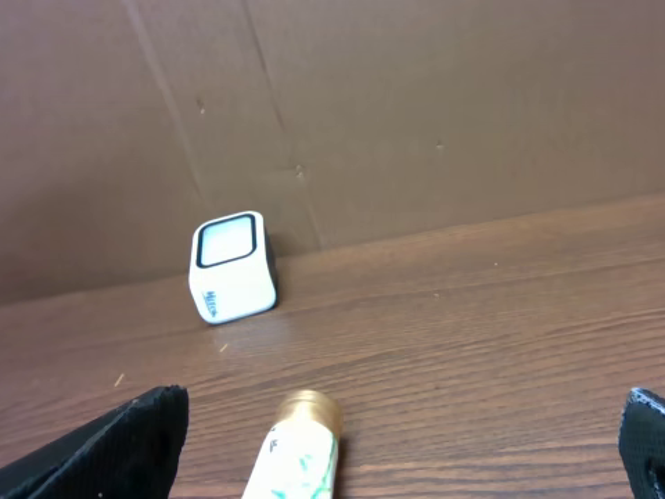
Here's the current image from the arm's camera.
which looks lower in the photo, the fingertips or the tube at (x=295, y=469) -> The tube at (x=295, y=469).
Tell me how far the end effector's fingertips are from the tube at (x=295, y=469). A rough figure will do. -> Approximately 20 centimetres.
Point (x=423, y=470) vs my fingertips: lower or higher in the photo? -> Lower.
